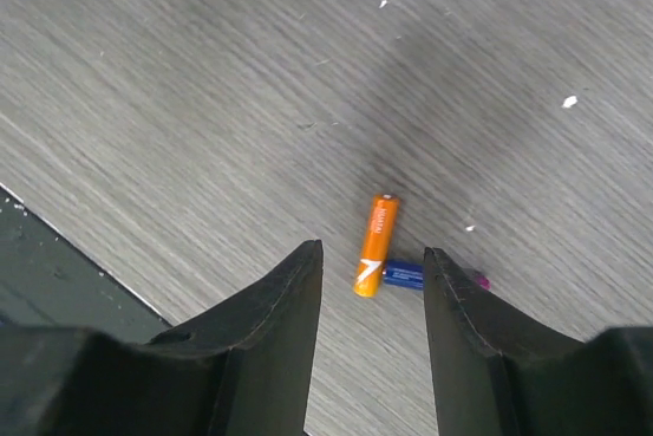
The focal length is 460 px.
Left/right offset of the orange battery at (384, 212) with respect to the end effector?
0.2 inches to the right
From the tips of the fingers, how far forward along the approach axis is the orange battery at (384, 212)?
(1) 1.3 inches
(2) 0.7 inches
1
